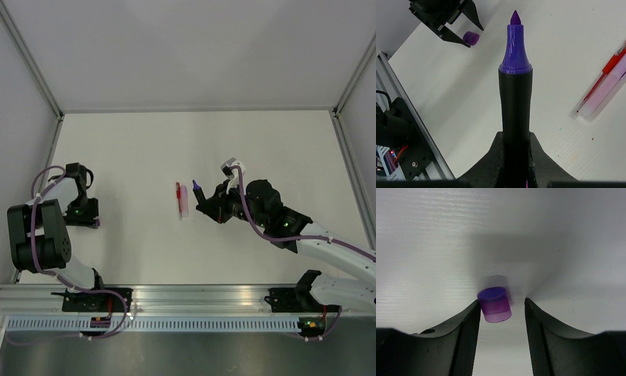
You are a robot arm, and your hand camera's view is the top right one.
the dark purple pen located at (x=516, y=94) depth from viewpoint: 10.9 cm
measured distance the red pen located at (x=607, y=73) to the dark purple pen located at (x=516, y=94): 26.4 cm
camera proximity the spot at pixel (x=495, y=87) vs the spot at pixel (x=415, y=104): the spot at pixel (x=495, y=87)
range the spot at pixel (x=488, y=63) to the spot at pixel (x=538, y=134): 18.4 cm
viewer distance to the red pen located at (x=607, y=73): 32.5 cm
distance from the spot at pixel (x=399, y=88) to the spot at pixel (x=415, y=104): 8.7 cm
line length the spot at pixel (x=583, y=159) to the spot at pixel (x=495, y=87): 20.5 cm
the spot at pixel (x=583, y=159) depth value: 30.0 cm
